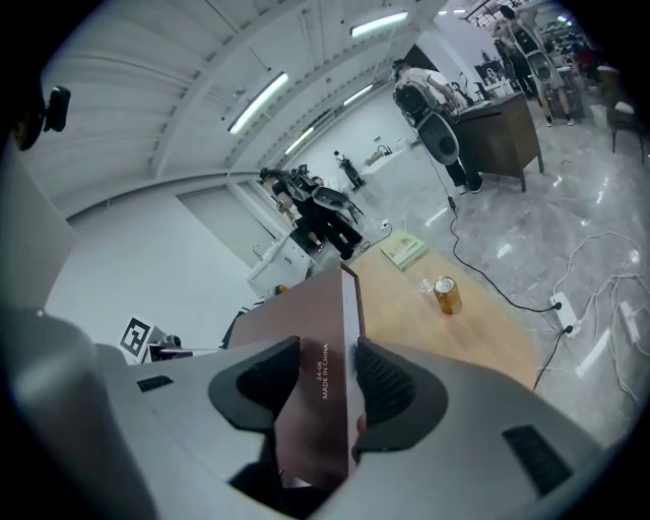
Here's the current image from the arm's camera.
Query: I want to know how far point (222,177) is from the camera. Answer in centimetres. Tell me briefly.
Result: Looks like 284 cm.
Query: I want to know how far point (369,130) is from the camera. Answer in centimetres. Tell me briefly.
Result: Looks like 438 cm.
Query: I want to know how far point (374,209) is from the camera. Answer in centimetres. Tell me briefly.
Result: Looks like 288 cm.
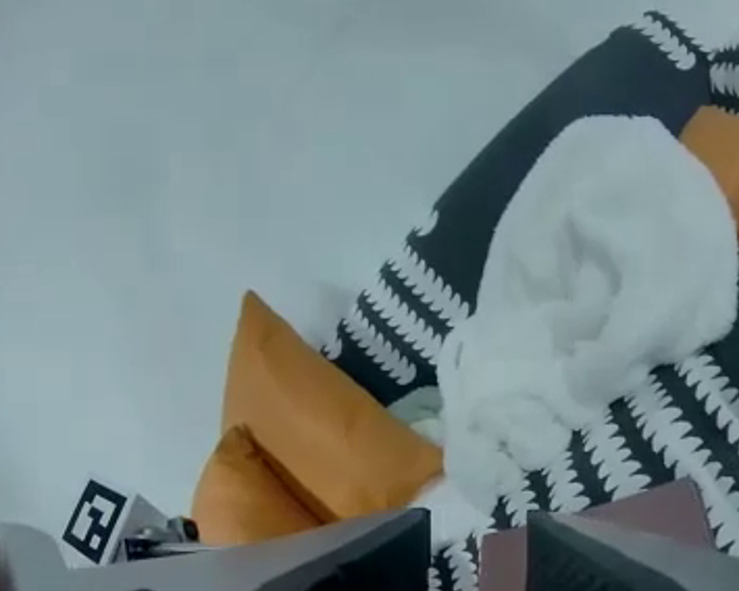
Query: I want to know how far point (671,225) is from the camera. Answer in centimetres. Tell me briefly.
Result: Looks like 22 cm.
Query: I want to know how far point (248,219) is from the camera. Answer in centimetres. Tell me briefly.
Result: Looks like 59 cm.
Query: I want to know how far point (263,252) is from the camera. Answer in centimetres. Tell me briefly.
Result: Looks like 60 cm.
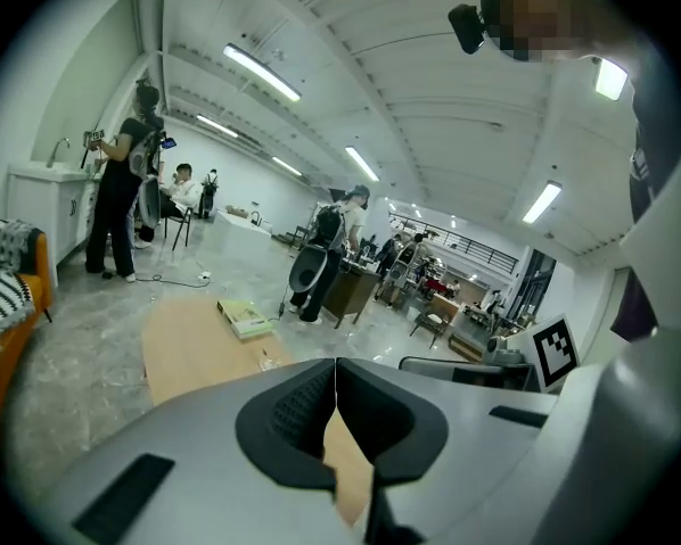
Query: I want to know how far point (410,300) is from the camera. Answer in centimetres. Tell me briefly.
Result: Looks like 433 cm.
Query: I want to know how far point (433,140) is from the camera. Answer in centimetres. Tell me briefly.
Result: Looks like 210 cm.
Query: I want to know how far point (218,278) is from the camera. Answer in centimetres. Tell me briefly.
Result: Looks like 184 cm.
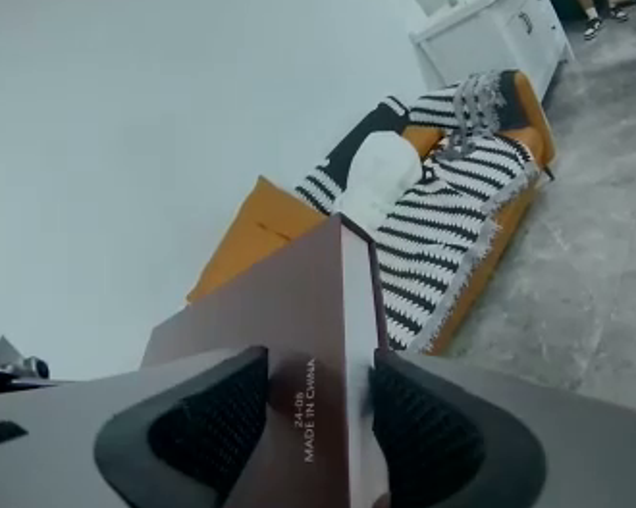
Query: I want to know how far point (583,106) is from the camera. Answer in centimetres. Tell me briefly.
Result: Looks like 116 cm.
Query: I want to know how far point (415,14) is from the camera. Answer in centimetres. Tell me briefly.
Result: Looks like 136 cm.
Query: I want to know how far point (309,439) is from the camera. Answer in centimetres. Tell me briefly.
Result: Looks like 10 cm.
